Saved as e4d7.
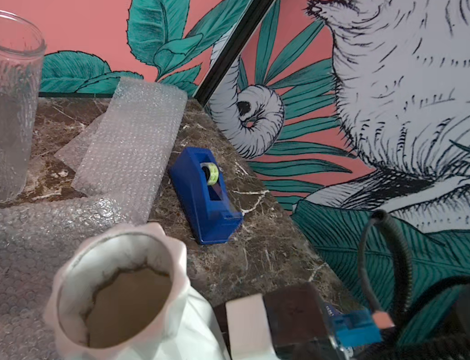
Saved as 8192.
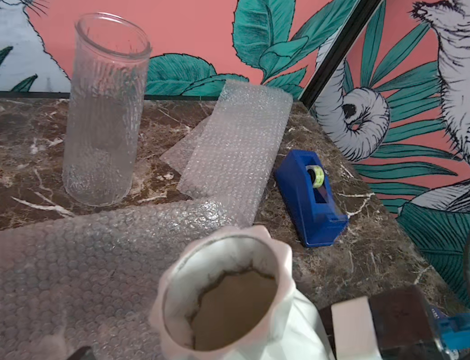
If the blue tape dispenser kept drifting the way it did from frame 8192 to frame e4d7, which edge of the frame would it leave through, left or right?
left

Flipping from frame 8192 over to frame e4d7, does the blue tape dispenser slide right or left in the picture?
left

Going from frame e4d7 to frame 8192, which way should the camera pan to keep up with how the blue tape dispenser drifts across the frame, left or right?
right

